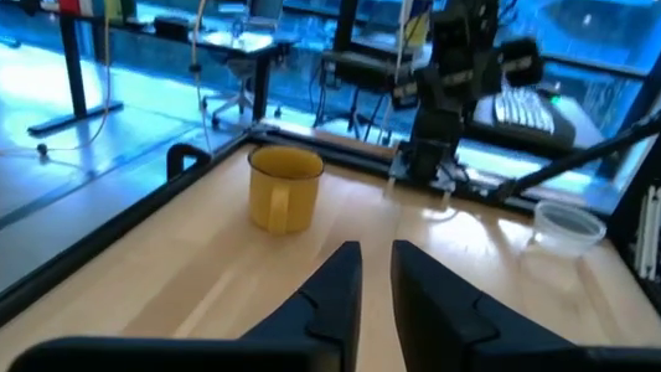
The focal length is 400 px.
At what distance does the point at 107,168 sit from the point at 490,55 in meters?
2.329

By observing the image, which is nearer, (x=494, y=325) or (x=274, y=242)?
(x=494, y=325)

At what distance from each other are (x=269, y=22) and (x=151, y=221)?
2.841 meters

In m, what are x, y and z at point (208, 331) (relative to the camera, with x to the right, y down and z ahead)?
(-0.124, 0.149, 0.407)

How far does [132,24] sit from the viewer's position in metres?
2.019

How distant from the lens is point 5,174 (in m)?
2.068

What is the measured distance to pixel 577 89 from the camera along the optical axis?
324.0 centimetres

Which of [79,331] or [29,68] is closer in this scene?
[79,331]

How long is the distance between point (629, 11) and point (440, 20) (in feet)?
11.016

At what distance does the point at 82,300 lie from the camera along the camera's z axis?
41.1 centimetres

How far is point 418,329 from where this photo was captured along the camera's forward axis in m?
0.079

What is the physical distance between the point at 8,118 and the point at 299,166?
2.894m

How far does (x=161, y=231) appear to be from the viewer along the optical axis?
0.534 metres

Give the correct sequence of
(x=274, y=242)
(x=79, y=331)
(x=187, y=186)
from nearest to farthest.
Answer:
(x=79, y=331) → (x=274, y=242) → (x=187, y=186)

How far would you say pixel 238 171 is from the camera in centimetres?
72.2

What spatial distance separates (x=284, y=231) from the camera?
56.5cm

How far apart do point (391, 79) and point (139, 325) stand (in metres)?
0.838

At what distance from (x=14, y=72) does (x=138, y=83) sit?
3.125 feet

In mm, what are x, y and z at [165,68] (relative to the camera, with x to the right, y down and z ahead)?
(-1482, -1051, 3577)

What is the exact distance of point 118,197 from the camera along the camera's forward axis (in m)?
2.057

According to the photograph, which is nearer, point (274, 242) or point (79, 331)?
point (79, 331)

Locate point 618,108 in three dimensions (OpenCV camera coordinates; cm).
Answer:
(229.1, -61.7, 319.9)

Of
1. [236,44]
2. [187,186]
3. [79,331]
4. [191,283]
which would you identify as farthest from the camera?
[236,44]
